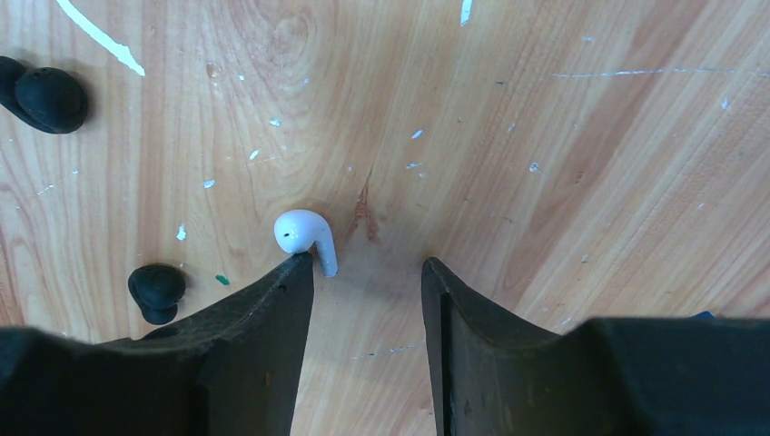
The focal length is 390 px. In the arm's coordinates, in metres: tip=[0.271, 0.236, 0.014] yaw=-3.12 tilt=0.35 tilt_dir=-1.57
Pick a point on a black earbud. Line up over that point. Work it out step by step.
Black earbud: at (44, 97)
Spot straight below the gripper: (365, 260)
Gap right in the picture ≈ -0.088 m
Gap up in the picture ≈ 0.066 m
Picture right, in the arm's axes = (cos(yaw), sin(yaw)) = (cos(-3.12), sin(-3.12)) = (-1.000, -0.022)
Picture up, in the arm's axes = (-sin(yaw), cos(yaw)) = (0.022, -1.000)
Move = gap right × picture right + gap up × picture up = -0.088 × (-1.000, -0.022) + 0.066 × (0.022, -1.000) = (0.089, -0.064) m
New position = tip + move = (0.271, 0.236) + (0.089, -0.064) = (0.360, 0.172) m
Distance to move = √(0.089² + (-0.064)²) = 0.110 m
Lined up before the move (within 0.02 m)? 0.110 ≥ 0.02, so no
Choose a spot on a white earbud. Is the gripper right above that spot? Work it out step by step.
White earbud: at (301, 229)
Spot straight below the gripper: (365, 260)
Gap right in the picture ≈ -0.023 m
Gap up in the picture ≈ 0.016 m
Picture right, in the arm's axes = (cos(yaw), sin(yaw)) = (cos(-3.12), sin(-3.12)) = (-1.000, -0.022)
Picture up, in the arm's axes = (-sin(yaw), cos(yaw)) = (0.022, -1.000)
Move = gap right × picture right + gap up × picture up = -0.023 × (-1.000, -0.022) + 0.016 × (0.022, -1.000) = (0.023, -0.015) m
New position = tip + move = (0.271, 0.236) + (0.023, -0.015) = (0.294, 0.221) m
Distance to move = √(0.023² + (-0.015)²) = 0.027 m
Lined up (within 0.02 m)? 0.027 ≥ 0.02, so no
